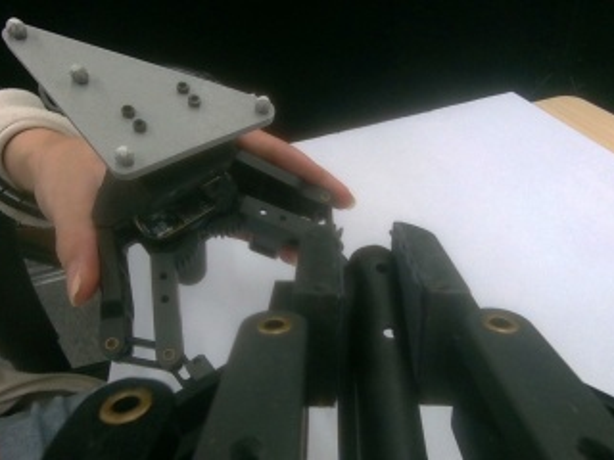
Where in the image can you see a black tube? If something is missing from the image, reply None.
<373, 336>
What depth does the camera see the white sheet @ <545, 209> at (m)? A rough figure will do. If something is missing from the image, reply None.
0.36
